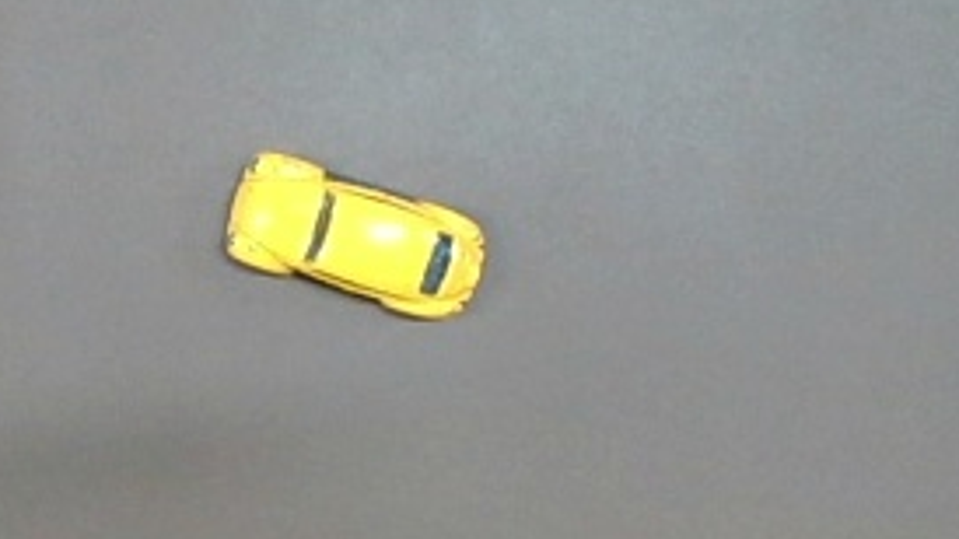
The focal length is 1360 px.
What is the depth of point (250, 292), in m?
0.571
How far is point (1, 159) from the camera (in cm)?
55.8
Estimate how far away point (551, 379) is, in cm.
58.1
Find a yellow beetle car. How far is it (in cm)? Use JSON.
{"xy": [302, 222], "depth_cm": 53.9}
